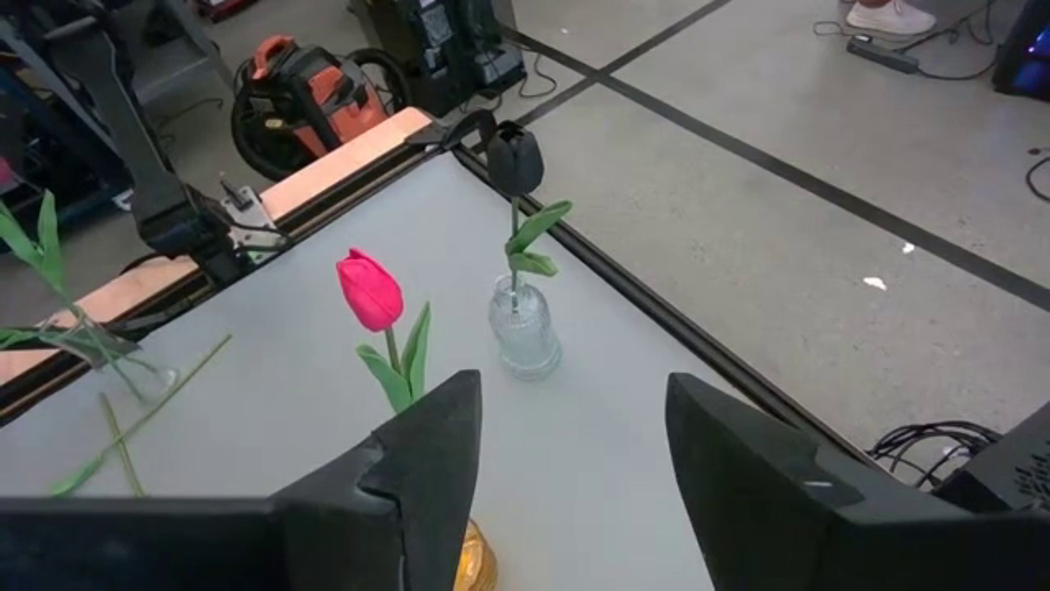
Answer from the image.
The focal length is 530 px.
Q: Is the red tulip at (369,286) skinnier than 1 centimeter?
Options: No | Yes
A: No
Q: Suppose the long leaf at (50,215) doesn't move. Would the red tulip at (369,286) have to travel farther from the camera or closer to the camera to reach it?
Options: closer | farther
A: farther
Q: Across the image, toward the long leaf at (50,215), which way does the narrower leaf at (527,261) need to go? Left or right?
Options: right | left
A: left
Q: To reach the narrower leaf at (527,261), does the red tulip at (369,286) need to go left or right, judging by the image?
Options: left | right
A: right
